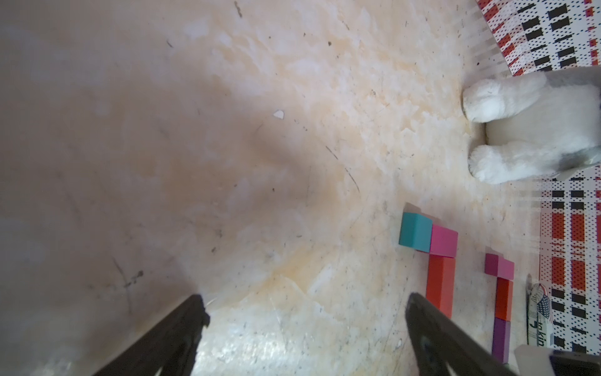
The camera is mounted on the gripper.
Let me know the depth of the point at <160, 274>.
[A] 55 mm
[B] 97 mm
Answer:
[B] 97 mm
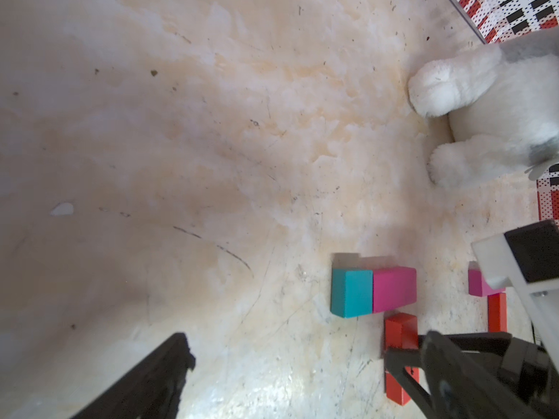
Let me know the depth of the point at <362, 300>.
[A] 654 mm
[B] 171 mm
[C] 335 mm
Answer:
[B] 171 mm
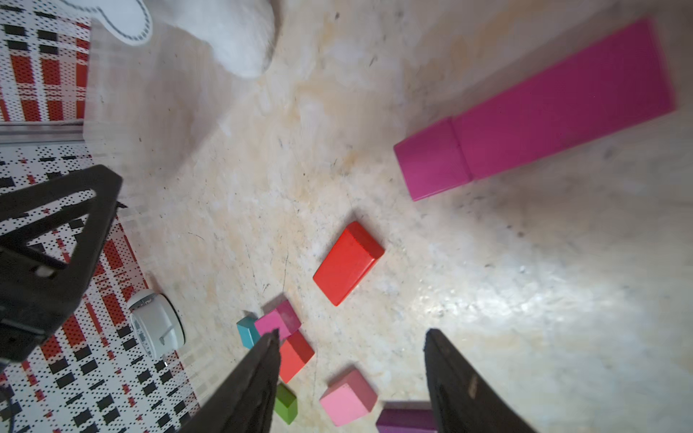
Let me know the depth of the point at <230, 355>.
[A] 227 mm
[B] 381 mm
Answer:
[B] 381 mm
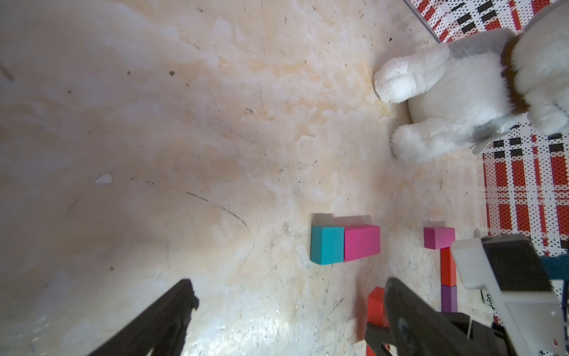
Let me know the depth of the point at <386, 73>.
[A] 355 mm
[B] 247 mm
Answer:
[B] 247 mm
